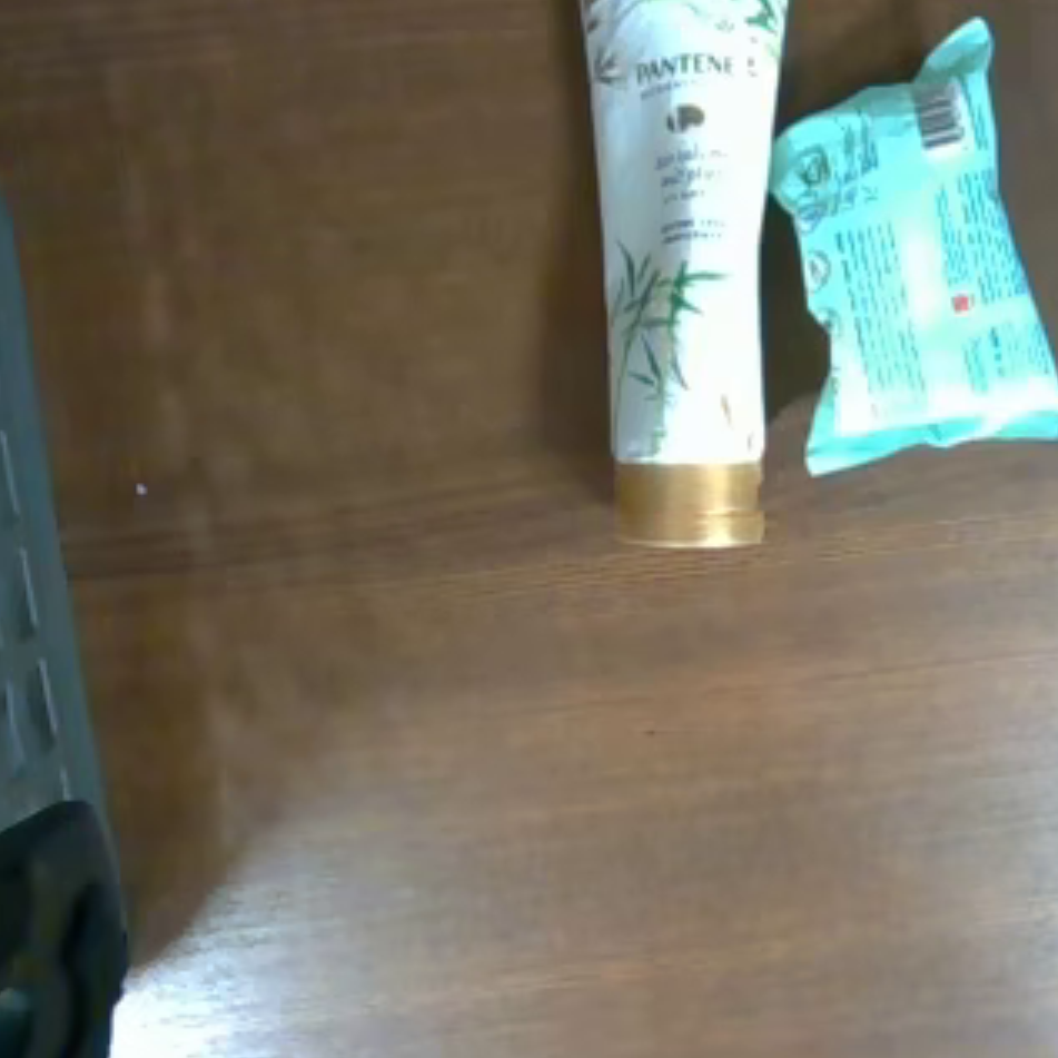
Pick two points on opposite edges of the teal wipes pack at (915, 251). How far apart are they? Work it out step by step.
Actual span: about 11.0 cm
Opposite edges: (892, 90), (943, 446)
Span in the image = sqrt((943 - 892)^2 + (446 - 90)^2) = 360 px
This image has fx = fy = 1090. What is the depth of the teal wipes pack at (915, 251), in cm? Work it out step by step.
Depth = focal length * actual span / span in the image = 1090 * 11.0 / 360 = 33.3 cm
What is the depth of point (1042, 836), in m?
0.399
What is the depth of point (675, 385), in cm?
32.2
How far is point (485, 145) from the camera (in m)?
0.360
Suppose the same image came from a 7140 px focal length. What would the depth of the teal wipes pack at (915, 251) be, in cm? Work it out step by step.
Depth = focal length * actual span / span in the image = 7140 * 11.0 / 360 = 218.2 cm
